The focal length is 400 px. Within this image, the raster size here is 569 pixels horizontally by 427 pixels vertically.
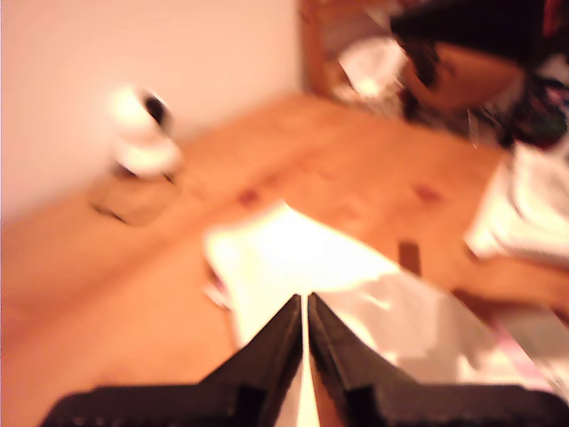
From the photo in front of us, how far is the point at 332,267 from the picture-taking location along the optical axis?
1.406ft

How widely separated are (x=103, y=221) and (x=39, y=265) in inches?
3.46

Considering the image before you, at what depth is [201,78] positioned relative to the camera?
660 mm

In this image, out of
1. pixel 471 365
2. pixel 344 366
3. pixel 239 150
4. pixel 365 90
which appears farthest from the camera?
pixel 365 90

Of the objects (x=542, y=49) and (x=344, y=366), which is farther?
(x=542, y=49)

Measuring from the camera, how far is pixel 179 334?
0.377 meters

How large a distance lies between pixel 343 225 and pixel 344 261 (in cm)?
6.2

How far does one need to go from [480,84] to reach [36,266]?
29.81 inches

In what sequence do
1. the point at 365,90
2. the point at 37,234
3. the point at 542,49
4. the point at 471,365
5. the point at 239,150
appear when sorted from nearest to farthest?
the point at 542,49 → the point at 471,365 → the point at 37,234 → the point at 239,150 → the point at 365,90

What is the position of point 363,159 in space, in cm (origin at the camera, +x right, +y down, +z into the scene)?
(10.2, -9.1, 59.2)

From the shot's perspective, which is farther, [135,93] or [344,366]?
[135,93]

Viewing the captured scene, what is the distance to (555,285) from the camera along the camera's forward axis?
39.3 cm

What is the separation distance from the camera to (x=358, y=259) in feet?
1.428

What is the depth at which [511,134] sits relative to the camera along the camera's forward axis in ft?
3.360

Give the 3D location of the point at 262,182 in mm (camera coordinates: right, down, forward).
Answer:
(-44, -54, 562)

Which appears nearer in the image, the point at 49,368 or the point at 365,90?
the point at 49,368

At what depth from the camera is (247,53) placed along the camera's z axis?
2.318 ft

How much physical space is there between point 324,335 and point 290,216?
400 millimetres

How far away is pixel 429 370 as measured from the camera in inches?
13.02

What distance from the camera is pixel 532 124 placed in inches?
39.64

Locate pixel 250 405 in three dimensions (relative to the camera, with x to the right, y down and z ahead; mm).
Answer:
(-7, 28, 62)

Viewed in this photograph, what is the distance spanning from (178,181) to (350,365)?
0.532m

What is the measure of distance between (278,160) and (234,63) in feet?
0.706
